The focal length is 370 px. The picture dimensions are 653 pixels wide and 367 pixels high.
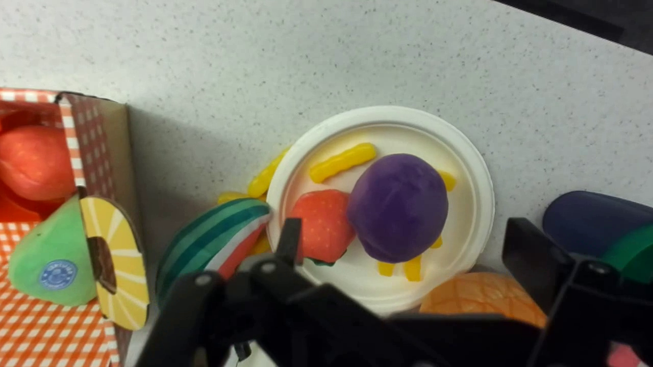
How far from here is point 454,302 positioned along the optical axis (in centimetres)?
26.9

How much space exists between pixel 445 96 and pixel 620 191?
0.167 meters

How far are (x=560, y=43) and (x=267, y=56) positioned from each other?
0.206m

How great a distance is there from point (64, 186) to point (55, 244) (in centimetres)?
3.9

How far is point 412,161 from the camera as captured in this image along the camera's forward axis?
0.753 ft

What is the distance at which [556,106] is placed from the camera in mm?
278

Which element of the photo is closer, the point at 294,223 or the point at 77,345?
the point at 294,223

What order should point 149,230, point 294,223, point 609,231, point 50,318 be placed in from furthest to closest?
point 149,230, point 50,318, point 609,231, point 294,223

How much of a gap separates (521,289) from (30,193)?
0.340 metres

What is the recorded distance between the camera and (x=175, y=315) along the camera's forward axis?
94 millimetres

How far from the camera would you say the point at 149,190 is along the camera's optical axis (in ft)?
0.984

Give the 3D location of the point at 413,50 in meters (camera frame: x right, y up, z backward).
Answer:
(0.060, 0.095, -0.264)

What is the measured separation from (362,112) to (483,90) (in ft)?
0.302

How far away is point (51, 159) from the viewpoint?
9.37 inches

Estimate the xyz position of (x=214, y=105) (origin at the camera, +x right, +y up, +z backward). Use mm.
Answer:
(-85, 59, -277)

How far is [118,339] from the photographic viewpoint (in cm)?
23.2

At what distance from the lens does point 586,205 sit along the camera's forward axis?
27.3cm

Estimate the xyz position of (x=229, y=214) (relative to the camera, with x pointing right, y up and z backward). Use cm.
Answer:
(-6.9, -2.1, -25.9)

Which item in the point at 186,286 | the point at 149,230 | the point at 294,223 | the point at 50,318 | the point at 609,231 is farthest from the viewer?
the point at 149,230

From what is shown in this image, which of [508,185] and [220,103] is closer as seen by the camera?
[220,103]

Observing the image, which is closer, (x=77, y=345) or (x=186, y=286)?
(x=186, y=286)

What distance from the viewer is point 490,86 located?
273 millimetres

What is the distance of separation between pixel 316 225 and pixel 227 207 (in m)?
0.064
